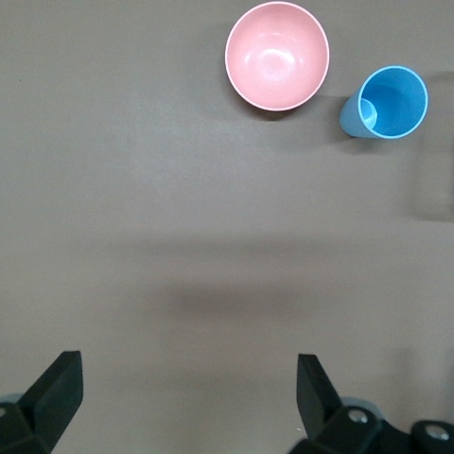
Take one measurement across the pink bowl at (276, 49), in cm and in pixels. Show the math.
Actual span ≈ 13.3 cm
Edges: (225, 55), (328, 55)
Span in the image = 328 − 225 = 103 px
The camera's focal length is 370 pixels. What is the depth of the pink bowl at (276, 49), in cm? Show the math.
Depth = focal length × actual span ÷ span in the image = 370 × 13.3 ÷ 103 = 47.8 cm
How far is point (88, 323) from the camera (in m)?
0.569
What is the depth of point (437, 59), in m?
0.522
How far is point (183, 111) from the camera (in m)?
0.528
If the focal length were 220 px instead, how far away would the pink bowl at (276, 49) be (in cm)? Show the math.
Depth = focal length × actual span ÷ span in the image = 220 × 13.3 ÷ 103 = 28.4 cm
